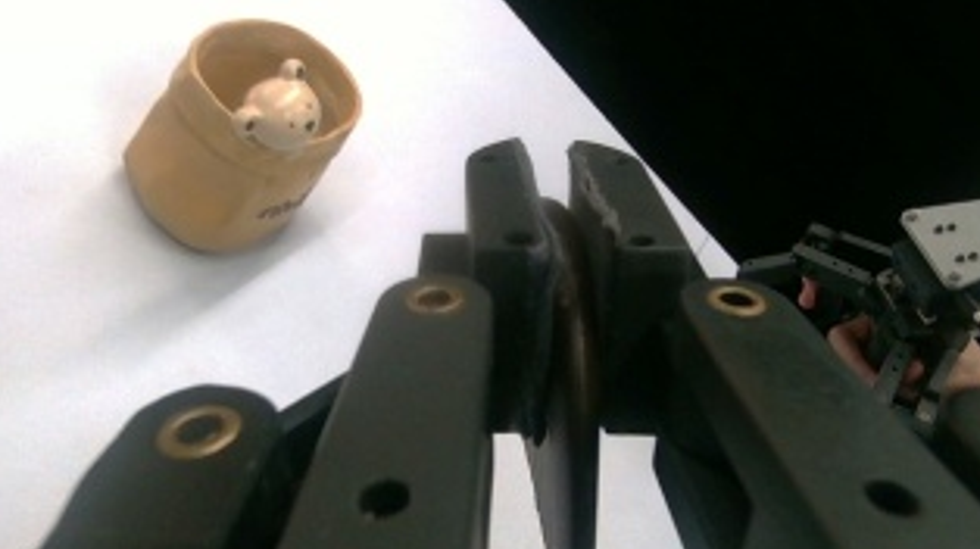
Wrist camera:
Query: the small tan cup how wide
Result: About 6.8 cm, judging by the image.
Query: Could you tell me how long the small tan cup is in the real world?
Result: Roughly 10.5 cm at its longest.
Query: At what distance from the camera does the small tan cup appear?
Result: Its depth is about 27.7 cm.
